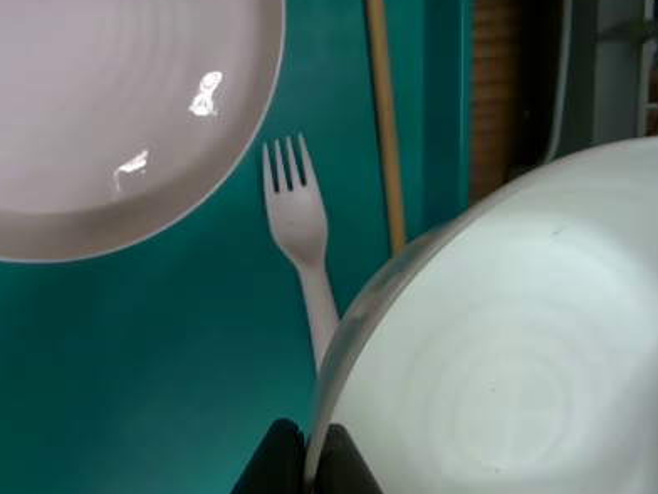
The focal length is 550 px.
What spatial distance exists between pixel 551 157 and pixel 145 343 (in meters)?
0.196

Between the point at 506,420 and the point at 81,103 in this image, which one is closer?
the point at 506,420

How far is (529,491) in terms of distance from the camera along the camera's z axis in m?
0.130

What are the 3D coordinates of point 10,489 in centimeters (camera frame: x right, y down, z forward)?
(-14.4, 11.0, 23.8)

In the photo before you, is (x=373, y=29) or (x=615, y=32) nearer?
(x=615, y=32)

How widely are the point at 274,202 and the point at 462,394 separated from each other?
0.135 metres

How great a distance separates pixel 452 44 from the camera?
23.6 centimetres

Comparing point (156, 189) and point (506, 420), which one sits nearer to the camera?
point (506, 420)

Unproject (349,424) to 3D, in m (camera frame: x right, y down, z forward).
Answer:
(0.004, 0.037, 0.114)

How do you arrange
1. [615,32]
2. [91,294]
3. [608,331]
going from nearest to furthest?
[608,331] < [615,32] < [91,294]

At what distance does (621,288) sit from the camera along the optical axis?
122mm

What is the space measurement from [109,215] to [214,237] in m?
0.044

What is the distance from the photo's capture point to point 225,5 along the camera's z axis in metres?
0.217

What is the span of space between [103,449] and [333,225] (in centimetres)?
14.7

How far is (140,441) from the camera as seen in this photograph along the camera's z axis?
24.8 cm

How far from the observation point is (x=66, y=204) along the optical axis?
0.711 ft

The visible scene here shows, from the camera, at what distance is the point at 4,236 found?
0.207 meters

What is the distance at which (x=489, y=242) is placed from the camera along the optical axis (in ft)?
0.377

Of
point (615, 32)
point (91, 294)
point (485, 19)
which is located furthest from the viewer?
point (485, 19)

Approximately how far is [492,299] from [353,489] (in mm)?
63

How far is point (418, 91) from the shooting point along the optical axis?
247mm

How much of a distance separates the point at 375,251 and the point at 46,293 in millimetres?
145

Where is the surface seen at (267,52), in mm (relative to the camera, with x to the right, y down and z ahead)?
(-24, -76, 214)
